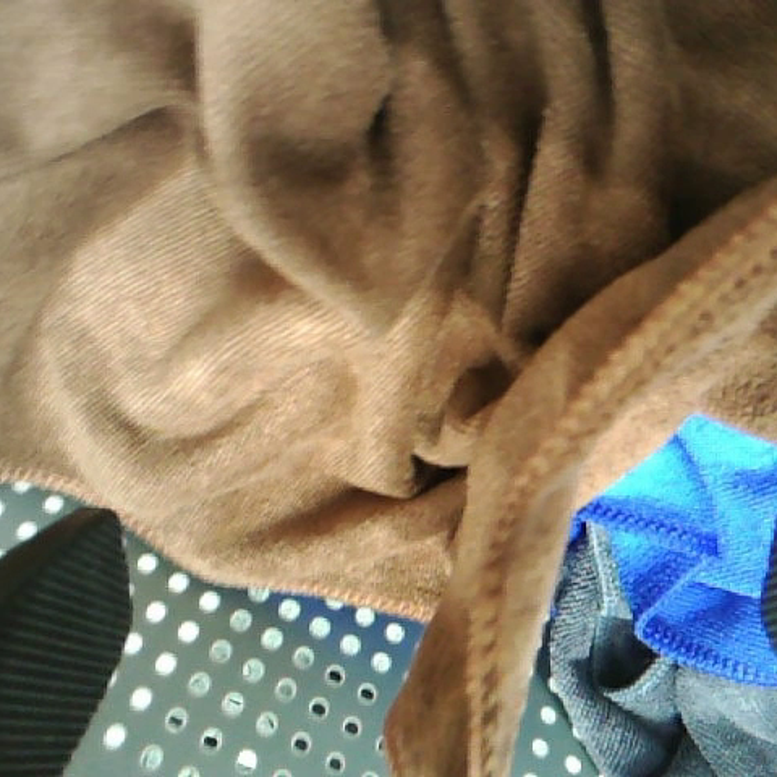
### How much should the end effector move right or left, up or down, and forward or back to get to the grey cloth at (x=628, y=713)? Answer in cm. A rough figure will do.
5cm to the right, 11cm down and 8cm forward, gripper frame.

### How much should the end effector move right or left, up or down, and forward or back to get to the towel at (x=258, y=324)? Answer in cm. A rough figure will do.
4cm to the left, 2cm up and 6cm forward, gripper frame.

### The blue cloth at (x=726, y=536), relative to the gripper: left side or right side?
For the blue cloth at (x=726, y=536), it's right.

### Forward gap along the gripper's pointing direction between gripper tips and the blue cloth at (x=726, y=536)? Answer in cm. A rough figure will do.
The blue cloth at (x=726, y=536) is 6cm ahead.

